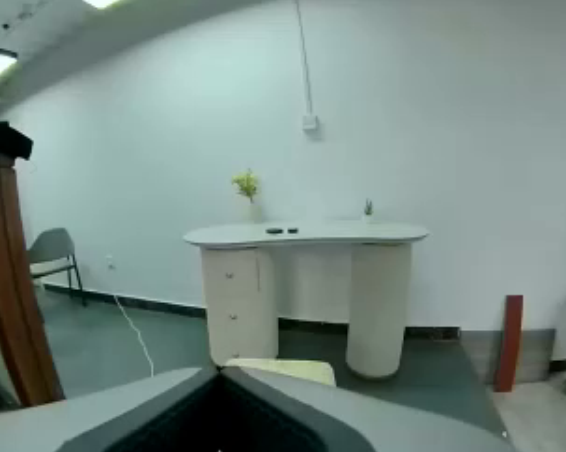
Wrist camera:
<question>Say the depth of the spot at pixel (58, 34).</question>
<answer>5.9 ft</answer>
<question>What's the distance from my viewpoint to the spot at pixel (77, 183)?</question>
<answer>6.9 ft</answer>
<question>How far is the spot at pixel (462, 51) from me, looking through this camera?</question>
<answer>4.6 ft</answer>
